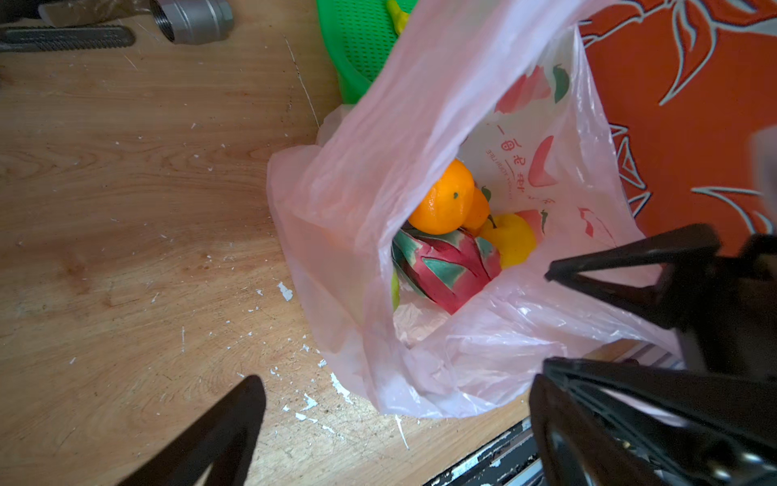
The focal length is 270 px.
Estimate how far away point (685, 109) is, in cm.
49.2
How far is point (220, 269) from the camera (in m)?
0.272
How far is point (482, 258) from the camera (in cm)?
28.2
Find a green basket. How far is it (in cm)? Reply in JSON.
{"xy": [357, 27], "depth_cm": 38.5}
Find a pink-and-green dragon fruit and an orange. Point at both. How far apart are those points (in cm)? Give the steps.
Pink-and-green dragon fruit: pixel (449, 265), depth ≈ 27.6 cm
Orange: pixel (441, 213), depth ≈ 26.1 cm
Gap across the image ≈ 5.0 cm
Depth gap = 27.6 - 26.1 = 1.5 cm
Total distance = √(gap across the image² + depth gap²) = √(5.0² + 1.5²) = 5.2 cm
